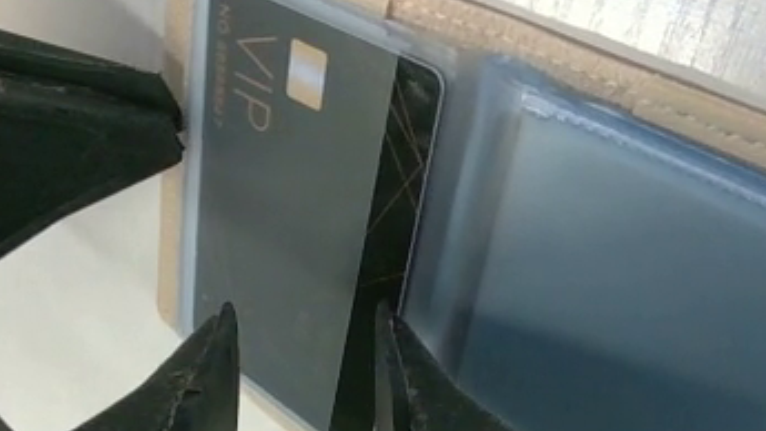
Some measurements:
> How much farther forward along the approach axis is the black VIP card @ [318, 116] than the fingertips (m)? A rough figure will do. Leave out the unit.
0.03
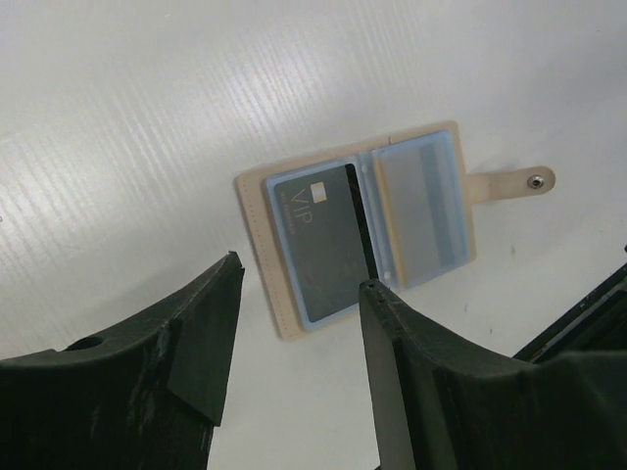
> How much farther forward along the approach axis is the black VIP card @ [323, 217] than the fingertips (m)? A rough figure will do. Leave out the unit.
0.08
